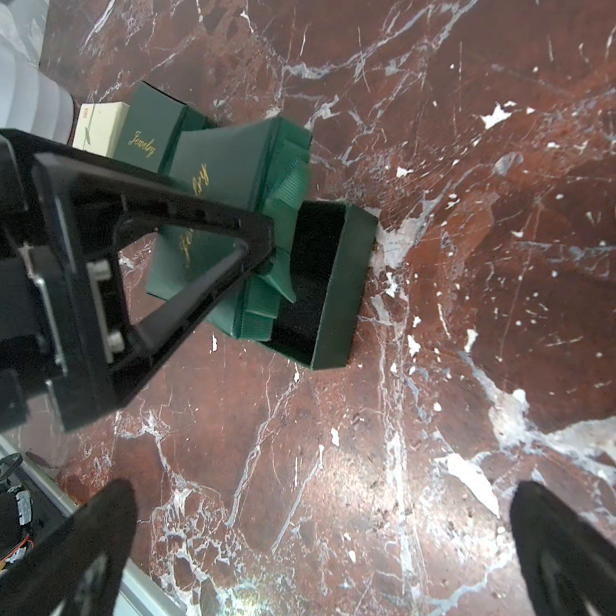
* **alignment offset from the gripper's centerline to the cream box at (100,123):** left: 209 millimetres, up: 48 millimetres
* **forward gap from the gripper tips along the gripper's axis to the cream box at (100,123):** 321 millimetres
